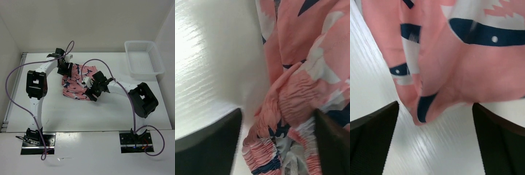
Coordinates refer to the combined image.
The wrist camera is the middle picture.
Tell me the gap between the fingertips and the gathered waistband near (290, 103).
The gap is 2.8cm.
